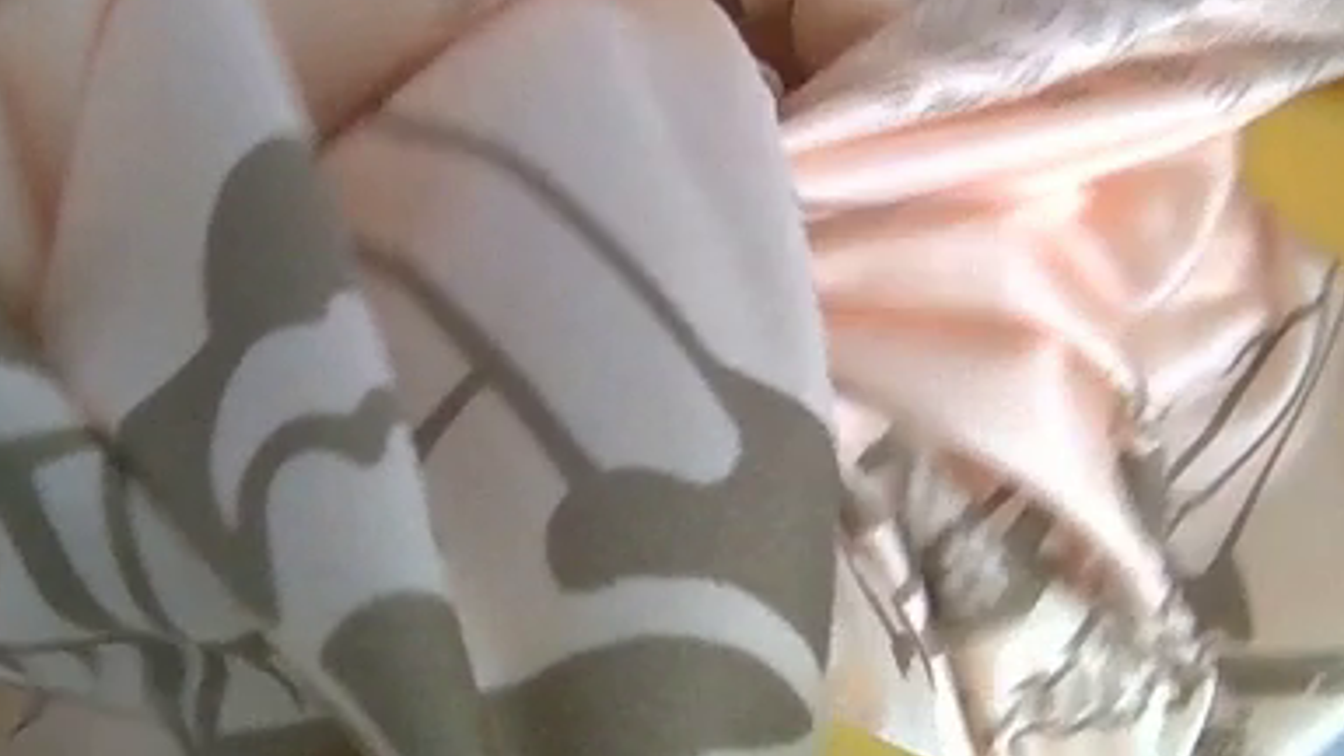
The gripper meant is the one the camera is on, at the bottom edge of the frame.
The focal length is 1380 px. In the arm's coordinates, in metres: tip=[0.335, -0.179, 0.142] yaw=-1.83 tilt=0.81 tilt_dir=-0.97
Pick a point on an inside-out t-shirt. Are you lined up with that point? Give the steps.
Inside-out t-shirt: pixel (491, 400)
Where the gripper would land if it went straight down: (99, 567)
Error right in the picture ~ -0.013 m (measured parallel to the ground, though from here the point appears right of the landing spot)
Error up in the picture ~ 0.023 m
Picture right, in the arm's axes = (cos(yaw), sin(yaw)) = (cos(-1.83), sin(-1.83)) = (-0.256, -0.967)
Picture up, in the arm's axes = (-sin(yaw), cos(yaw)) = (0.967, -0.256)
Move = error right * picture right + error up * picture up = -0.013 * (-0.256, -0.967) + 0.023 * (0.967, -0.256) = (0.026, 0.007) m
New position = tip + move = (0.335, -0.179) + (0.026, 0.007) = (0.361, -0.172) m
Length of the move = sqrt(0.026**2 + 0.007**2) = 0.027 m
Lined up (within 0.02 m)? 0.027 >= 0.02, so no
